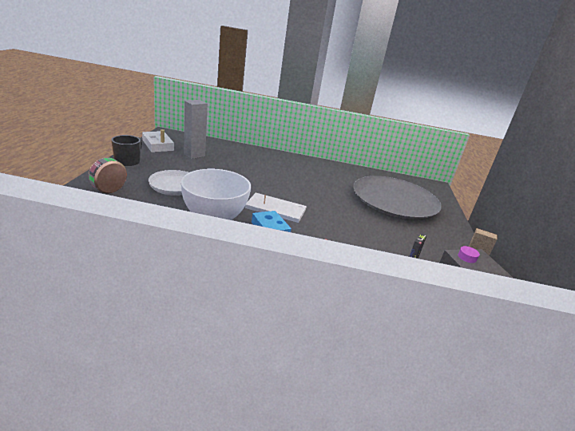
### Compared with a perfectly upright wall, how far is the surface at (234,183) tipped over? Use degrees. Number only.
11

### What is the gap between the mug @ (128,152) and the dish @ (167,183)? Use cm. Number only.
11

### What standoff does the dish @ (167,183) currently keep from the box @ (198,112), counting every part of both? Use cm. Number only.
14

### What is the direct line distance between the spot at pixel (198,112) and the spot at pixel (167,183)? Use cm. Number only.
26

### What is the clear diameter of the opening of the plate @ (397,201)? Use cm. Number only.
26

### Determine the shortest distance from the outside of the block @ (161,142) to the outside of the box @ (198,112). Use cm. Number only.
4

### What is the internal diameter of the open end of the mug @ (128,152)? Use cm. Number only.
7

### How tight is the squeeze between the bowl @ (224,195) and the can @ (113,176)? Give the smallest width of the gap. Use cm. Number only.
17

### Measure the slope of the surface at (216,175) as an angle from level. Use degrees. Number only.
84

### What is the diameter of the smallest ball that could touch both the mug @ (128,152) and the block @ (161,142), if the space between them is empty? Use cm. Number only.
4

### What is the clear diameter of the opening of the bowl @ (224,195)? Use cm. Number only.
16

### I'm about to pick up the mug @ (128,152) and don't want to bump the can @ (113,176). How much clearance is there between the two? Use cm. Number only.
12

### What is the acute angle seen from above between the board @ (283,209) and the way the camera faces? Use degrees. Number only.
78

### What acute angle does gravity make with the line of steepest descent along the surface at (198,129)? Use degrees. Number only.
0

